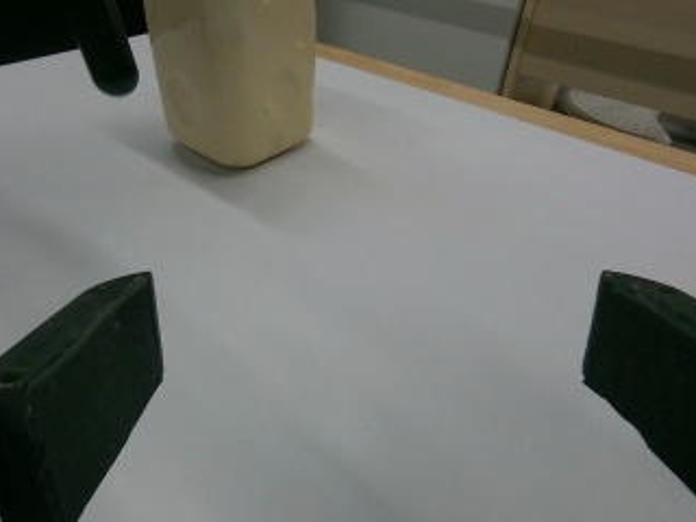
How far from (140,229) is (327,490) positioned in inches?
6.69

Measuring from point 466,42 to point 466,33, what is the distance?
0.92 inches

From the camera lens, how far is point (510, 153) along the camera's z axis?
0.345m

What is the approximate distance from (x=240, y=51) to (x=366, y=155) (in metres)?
0.112

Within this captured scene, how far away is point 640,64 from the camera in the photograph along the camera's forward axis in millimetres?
1202

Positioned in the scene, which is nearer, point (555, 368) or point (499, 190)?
point (555, 368)

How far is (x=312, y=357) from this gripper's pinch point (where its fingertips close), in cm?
9.0

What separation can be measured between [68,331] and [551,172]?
325 mm

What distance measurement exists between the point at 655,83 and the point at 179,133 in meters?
1.311

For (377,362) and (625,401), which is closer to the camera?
(625,401)

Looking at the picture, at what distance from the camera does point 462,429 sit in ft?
0.570

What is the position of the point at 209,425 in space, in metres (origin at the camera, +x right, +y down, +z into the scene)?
(-0.049, 0.059, 0.168)

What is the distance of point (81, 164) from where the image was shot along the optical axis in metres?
0.298

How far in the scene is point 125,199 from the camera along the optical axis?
0.892ft

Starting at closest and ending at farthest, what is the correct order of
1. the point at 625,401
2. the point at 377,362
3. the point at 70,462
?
1. the point at 70,462
2. the point at 625,401
3. the point at 377,362

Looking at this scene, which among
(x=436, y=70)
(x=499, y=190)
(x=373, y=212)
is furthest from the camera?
(x=436, y=70)

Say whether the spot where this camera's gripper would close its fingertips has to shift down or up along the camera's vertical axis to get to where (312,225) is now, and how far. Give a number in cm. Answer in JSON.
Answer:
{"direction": "up", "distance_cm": 2.6}

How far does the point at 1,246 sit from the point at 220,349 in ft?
0.448

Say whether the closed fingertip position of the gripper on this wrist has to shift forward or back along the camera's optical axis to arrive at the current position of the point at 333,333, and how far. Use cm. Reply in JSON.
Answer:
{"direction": "forward", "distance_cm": 9.2}

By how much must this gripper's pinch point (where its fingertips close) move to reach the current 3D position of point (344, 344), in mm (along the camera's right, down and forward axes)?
(-6, 29, 88)

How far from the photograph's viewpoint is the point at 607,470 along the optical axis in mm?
166

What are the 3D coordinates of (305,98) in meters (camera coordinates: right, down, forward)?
(-0.028, -0.106, 0.309)

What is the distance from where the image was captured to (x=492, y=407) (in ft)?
0.596

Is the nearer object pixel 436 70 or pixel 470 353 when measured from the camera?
pixel 470 353

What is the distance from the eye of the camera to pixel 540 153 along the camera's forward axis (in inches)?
13.79

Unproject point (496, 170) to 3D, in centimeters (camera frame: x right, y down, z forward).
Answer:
(10.1, -6.2, 32.6)

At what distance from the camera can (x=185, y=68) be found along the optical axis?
0.888 feet
